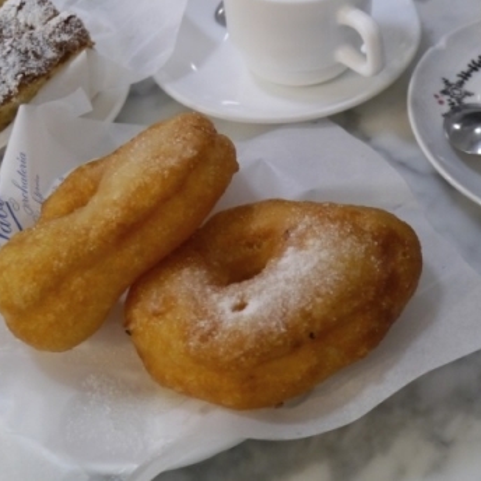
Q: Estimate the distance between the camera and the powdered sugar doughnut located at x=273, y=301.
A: about 391 millimetres
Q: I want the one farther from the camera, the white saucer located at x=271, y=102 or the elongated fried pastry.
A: the white saucer
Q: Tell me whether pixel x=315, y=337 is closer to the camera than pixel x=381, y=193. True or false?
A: true
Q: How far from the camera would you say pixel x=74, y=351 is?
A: about 417 millimetres
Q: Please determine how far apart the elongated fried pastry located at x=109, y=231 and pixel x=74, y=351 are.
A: about 47 millimetres
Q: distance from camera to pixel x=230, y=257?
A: about 427 millimetres
